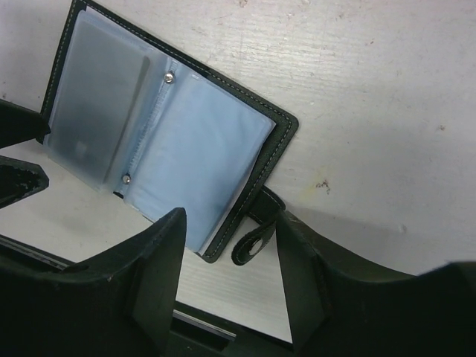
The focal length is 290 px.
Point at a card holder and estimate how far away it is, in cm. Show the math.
Location: (152, 128)
Opposite edges: (115, 192), (192, 59)
Apparent size = √((192 - 115)² + (192 - 59)²) = 154 px
Real size ≈ 9.9 cm
Distance from the camera = focal length · real size / apparent size = 290 · 9.9 / 154 = 18.6 cm
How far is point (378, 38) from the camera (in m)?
0.137
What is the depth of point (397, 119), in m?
0.142
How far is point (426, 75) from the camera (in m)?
0.135
